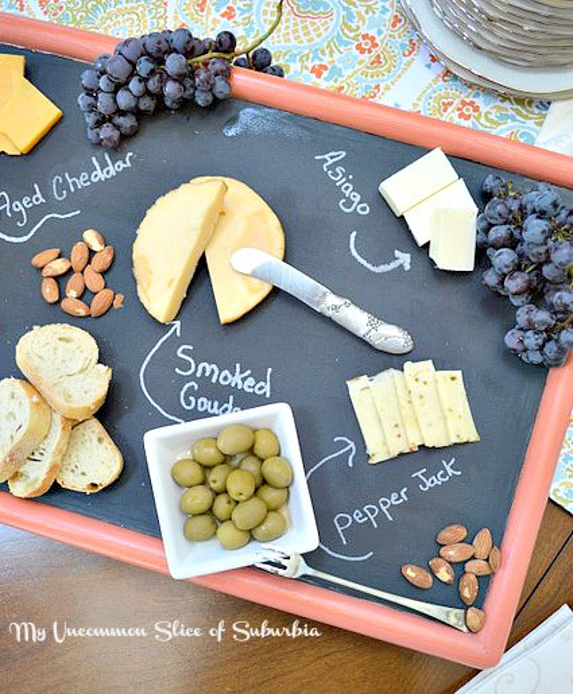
Prompt: Estimate how far from the lens the white square bowl at (173, 492) is. [centimetres] Format: JSON
Response: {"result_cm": 86}

Prompt: what's the real distance the cheese wedge at (235, 236) to the bunch of purple grape at (159, 80)
[centimetres] Format: JSON
Response: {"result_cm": 13}

Prompt: I need the actual distance from the white square bowl at (173, 492) to the cheese knife at (322, 301), not the on-screen one. [centimetres] Format: JSON
Response: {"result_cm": 18}

Prompt: What's the depth to the metal olive fork at (304, 569) in centimetres? Format: JSON
Response: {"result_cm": 86}

Prompt: camera to point (399, 287) distance pls
[centimetres] Format: JSON
Response: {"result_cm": 90}

Prompt: Tell me the distance from the camera to point (370, 245). [centimetres] Format: JSON
Response: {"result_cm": 90}

Prompt: What's the camera's distance to the bunch of purple grape at (159, 80) in centimetres? Format: JSON
Response: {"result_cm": 88}

